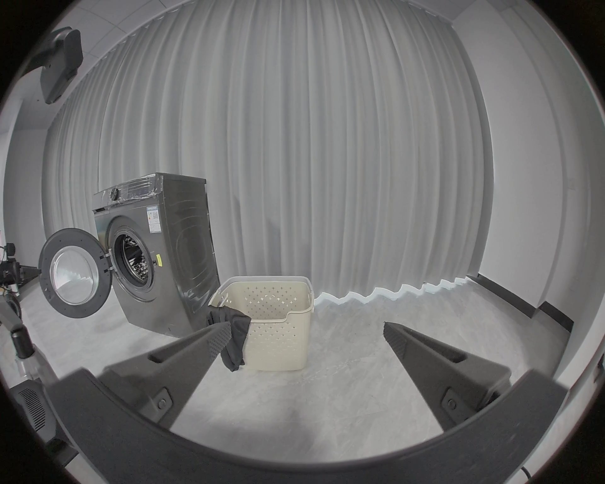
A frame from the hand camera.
- camera range to pixel column 253, row 336: 0.516 m.
- camera range to pixel column 195, row 163: 0.879 m.
- camera range to pixel column 288, row 254: 1.000 m.
- camera range to pixel column 426, row 117: 0.736 m.
